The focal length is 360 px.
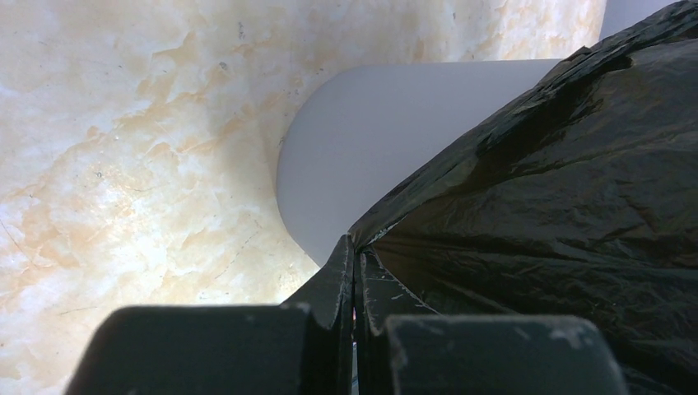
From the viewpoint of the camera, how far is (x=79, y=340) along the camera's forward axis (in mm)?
235

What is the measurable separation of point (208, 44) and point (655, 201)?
0.243 m

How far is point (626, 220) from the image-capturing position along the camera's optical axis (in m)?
0.117

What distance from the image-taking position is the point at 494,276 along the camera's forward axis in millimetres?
141

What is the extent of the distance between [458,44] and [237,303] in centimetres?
33.4

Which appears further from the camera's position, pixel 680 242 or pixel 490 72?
pixel 490 72

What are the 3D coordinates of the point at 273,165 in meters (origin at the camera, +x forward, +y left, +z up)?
(0.285, 0.065, 0.025)

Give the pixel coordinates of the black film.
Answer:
(560, 189)

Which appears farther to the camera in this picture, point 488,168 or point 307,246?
point 307,246

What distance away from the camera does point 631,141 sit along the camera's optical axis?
123 mm

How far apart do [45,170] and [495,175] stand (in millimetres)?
236

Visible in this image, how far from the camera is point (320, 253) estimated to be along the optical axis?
0.867 ft

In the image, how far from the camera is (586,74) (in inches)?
5.39

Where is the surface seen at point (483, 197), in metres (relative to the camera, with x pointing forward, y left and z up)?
(0.147, -0.053, 0.000)

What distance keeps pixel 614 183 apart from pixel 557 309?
4.8 centimetres

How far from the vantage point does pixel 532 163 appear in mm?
141

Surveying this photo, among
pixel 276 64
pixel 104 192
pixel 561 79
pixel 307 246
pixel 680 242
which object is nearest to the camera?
pixel 680 242

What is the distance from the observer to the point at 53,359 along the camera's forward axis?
22.9 centimetres
